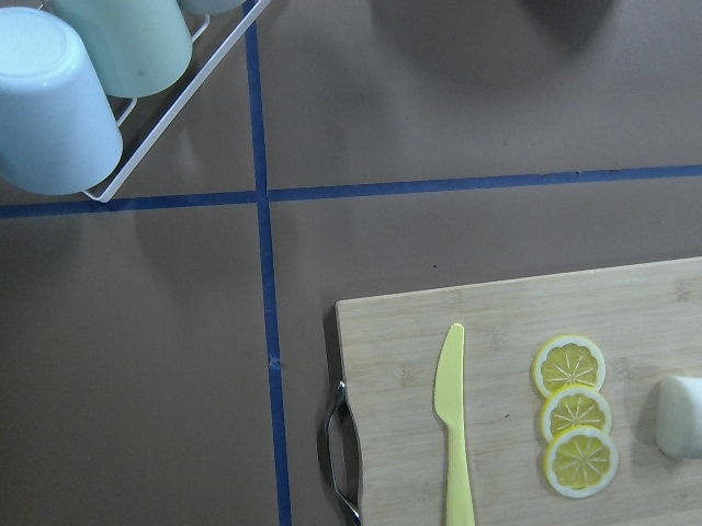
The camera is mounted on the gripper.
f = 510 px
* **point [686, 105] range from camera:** 44.5 centimetres
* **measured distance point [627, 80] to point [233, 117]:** 34.1 centimetres
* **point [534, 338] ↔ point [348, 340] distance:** 15.2 centimetres
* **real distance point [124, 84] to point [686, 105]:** 45.4 centimetres
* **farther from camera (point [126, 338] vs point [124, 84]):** point [126, 338]
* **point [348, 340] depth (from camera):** 40.5 centimetres
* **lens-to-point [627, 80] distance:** 44.3 centimetres
